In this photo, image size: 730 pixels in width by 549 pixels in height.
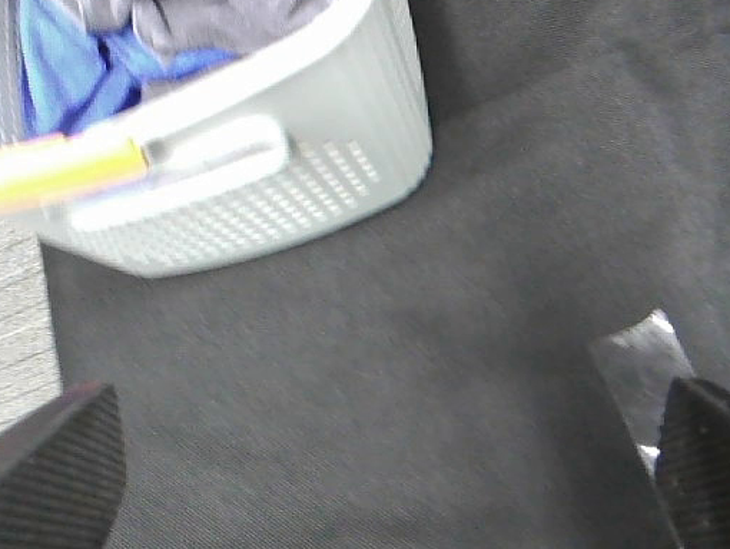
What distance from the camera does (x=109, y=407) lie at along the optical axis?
0.386ft

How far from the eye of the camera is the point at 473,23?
0.463m

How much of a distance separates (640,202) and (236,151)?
23.3cm

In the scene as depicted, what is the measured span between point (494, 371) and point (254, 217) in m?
0.162

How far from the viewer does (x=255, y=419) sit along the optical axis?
440mm

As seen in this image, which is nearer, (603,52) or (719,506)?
(719,506)

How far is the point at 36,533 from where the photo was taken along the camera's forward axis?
0.097 metres

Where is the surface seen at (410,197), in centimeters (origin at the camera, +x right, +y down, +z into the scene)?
(2.9, -4.9, 44.6)

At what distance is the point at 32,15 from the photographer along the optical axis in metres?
0.455

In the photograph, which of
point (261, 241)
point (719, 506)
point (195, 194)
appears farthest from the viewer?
point (261, 241)

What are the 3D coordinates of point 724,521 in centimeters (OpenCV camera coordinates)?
(5.1, 3.5, 10.1)

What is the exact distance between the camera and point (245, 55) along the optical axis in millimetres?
438

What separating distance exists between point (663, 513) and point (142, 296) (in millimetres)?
341

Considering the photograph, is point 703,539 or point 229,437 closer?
point 703,539

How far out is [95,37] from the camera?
438 mm

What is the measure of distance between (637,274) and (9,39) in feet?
1.365

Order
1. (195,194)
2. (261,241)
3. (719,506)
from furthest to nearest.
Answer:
1. (261,241)
2. (195,194)
3. (719,506)

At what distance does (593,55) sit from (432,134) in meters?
0.111

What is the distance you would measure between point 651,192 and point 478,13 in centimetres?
16.6

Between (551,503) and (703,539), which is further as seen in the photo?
(551,503)

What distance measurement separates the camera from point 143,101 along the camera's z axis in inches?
17.52

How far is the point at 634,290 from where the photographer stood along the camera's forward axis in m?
0.395

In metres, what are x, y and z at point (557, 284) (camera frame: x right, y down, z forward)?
(0.112, 0.006, 0.408)
